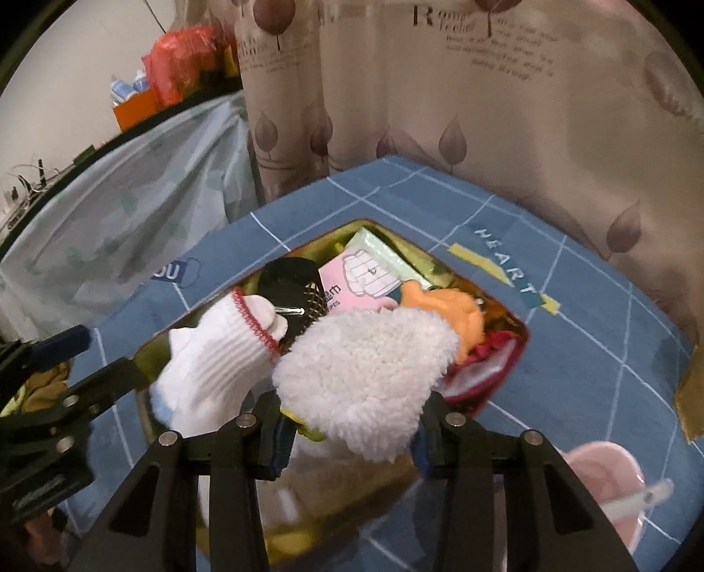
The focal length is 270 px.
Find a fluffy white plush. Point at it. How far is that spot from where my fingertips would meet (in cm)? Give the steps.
Where the fingertips would meet: at (352, 373), depth ≈ 12.9 cm
Fluffy white plush: at (360, 374), depth ≈ 8.4 cm
Ahead = object depth - fingertip depth = 8.4 - 12.9 = -4.5 cm
Right of the fingertips ≈ 0.2 cm
Down from the fingertips ≈ -1.3 cm
Total distance = sqrt(ahead^2 + right^2 + down^2) = sqrt((-4.5)^2 + 0.2^2 + (-1.3)^2) = 4.7 cm
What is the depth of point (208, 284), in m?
0.26
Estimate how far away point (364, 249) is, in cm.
22.1
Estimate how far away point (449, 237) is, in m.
0.29
